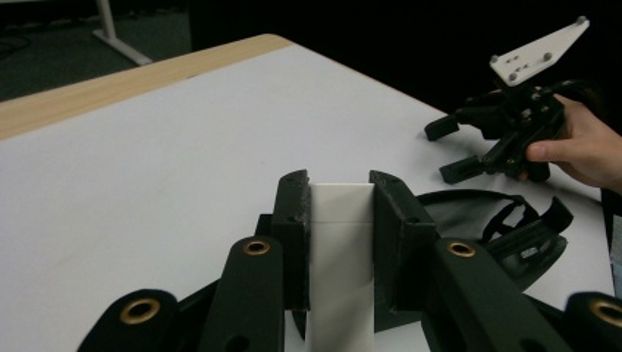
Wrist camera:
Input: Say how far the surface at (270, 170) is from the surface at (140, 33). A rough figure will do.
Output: About 226 centimetres apart.
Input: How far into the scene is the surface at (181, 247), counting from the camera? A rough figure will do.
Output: That's 24 centimetres.
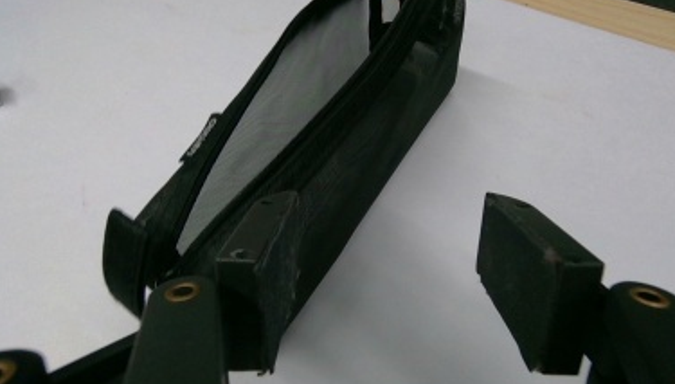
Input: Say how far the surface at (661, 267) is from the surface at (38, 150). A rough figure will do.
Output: About 35 centimetres apart.
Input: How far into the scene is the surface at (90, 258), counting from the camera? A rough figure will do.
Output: That's 20 centimetres.
